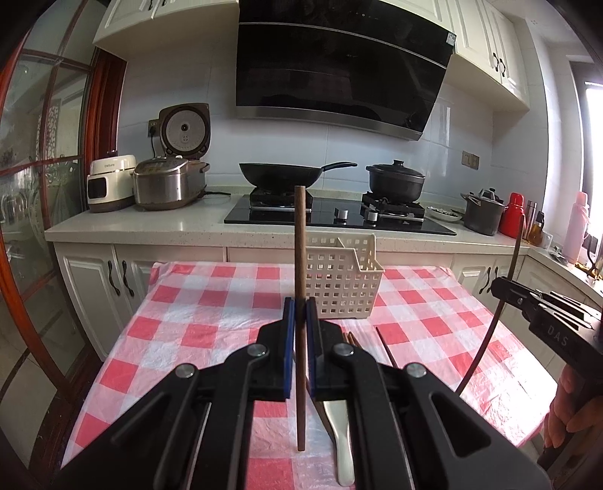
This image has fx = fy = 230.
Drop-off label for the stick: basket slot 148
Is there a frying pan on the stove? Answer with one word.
Yes
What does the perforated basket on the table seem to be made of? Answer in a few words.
Light-coloured plastic
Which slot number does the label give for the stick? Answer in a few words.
Slot 148
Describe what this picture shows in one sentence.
A black gripper holds a thin stick upright over a cloth-covered table, with a kitchen counter, stove and cookware behind it.
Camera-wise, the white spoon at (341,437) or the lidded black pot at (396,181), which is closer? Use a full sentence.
The white spoon at (341,437) and the lidded black pot at (396,181) differ in depth, and the closer of them is the white spoon.
